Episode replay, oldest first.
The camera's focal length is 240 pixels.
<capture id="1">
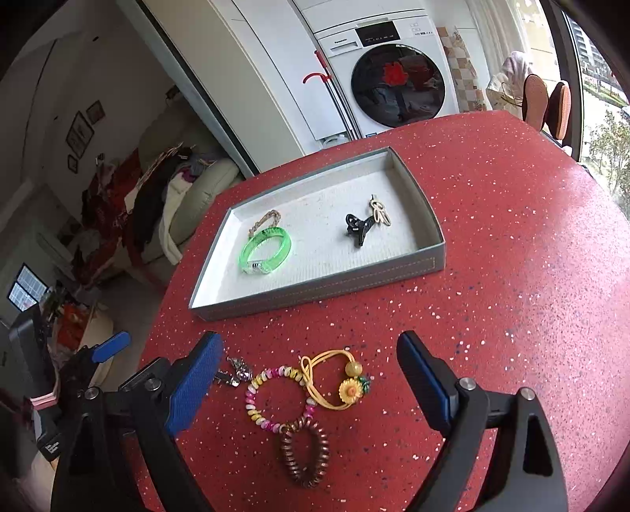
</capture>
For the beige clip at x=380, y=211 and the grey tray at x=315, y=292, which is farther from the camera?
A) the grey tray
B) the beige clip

B

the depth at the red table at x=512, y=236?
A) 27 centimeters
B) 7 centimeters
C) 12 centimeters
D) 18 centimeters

D

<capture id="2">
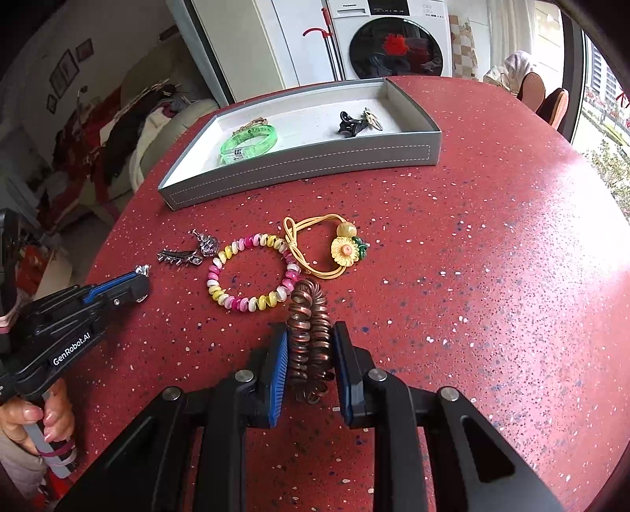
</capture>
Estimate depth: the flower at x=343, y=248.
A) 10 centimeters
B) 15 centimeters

B

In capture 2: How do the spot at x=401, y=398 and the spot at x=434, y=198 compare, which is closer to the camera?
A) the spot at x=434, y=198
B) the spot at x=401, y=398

B

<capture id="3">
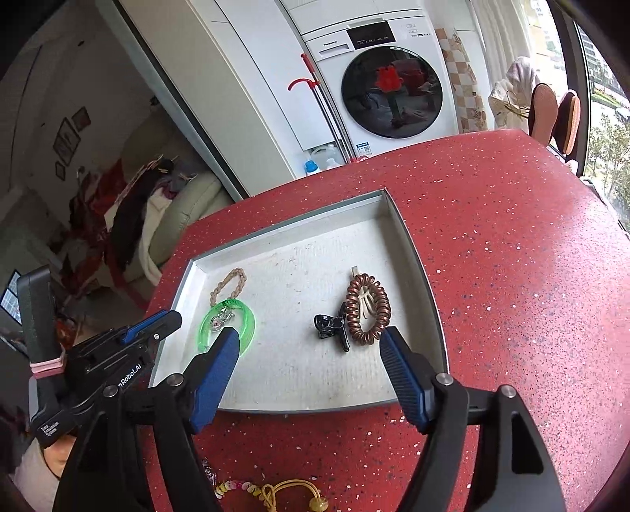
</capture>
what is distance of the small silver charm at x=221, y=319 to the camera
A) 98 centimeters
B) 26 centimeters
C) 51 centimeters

B

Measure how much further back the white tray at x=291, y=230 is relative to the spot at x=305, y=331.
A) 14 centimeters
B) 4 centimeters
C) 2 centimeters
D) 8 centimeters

D

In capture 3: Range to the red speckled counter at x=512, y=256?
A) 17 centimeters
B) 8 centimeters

A

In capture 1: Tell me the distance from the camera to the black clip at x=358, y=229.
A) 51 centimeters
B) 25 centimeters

B

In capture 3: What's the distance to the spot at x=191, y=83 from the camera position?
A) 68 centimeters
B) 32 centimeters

A

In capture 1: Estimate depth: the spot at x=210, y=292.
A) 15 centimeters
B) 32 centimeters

B

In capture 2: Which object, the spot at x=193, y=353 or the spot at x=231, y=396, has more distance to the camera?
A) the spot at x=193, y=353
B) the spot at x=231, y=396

A

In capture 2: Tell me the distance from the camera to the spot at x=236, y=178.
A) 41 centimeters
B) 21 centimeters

B

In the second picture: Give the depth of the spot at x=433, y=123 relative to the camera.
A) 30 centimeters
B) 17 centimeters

B

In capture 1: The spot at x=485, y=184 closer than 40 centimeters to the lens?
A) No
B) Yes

B

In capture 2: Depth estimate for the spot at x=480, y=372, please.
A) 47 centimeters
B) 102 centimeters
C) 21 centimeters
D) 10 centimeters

D

